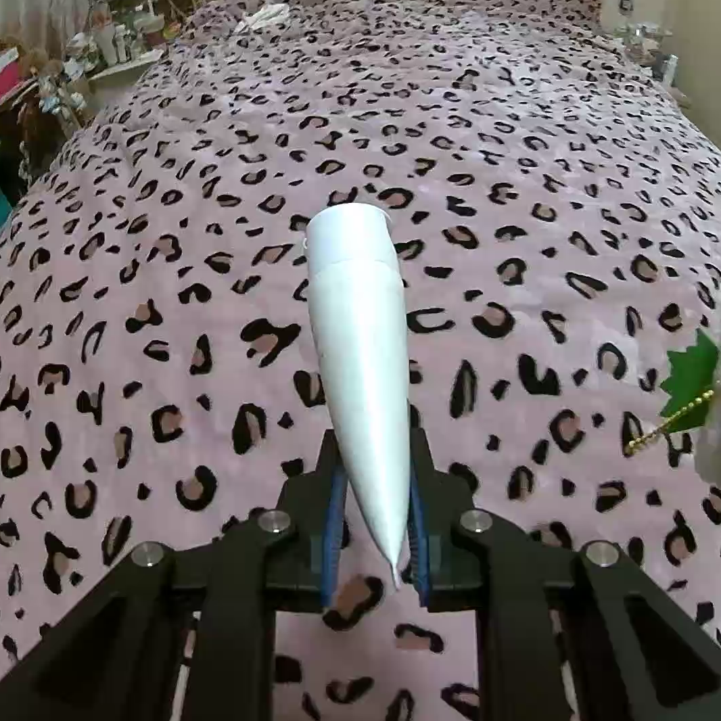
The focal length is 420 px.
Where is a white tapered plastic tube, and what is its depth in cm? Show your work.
Location: (362, 368)
Endpoints: (325, 396), (408, 390)
Span in pixels = sqrt((408 - 325)^2 + (396 - 390)^2) = 83 px
Real span ≈ 2.1 cm
Depth = focal length * real span / span in pixels = 420 * 2.1 / 83 = 10.6 cm
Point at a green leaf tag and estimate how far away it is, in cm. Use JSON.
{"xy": [690, 375], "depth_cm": 11.6}
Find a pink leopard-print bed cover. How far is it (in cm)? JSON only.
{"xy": [454, 166], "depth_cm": 46.3}
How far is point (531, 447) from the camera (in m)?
0.276
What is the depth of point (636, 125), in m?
0.618
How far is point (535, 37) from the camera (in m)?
0.968
